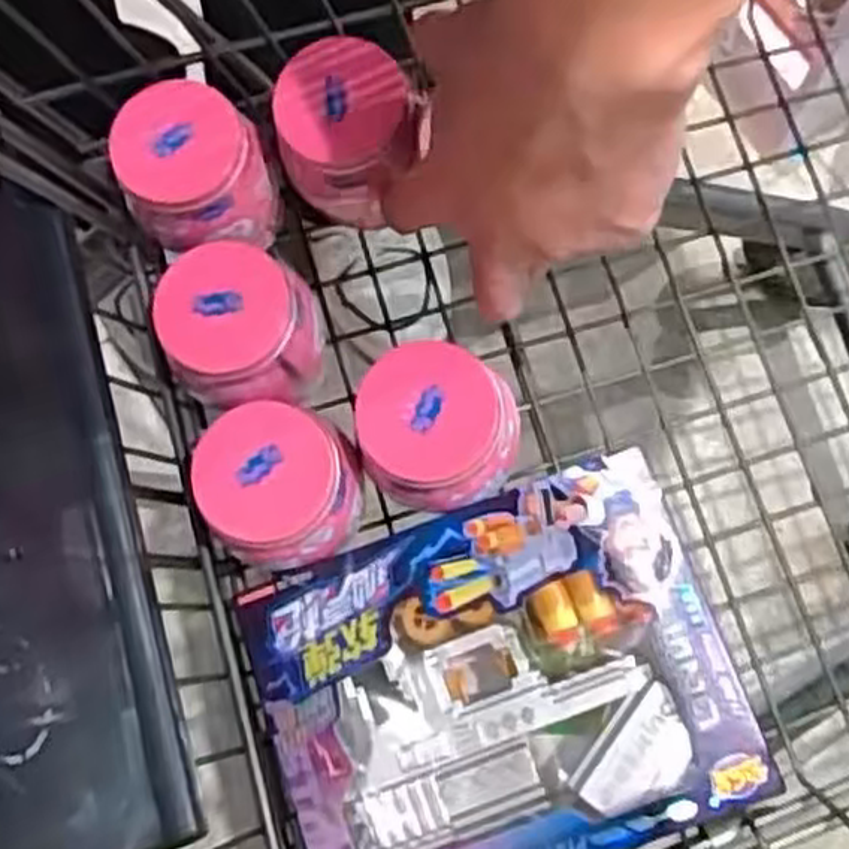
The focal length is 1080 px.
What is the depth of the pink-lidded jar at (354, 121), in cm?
45.8
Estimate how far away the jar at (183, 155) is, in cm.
46.4
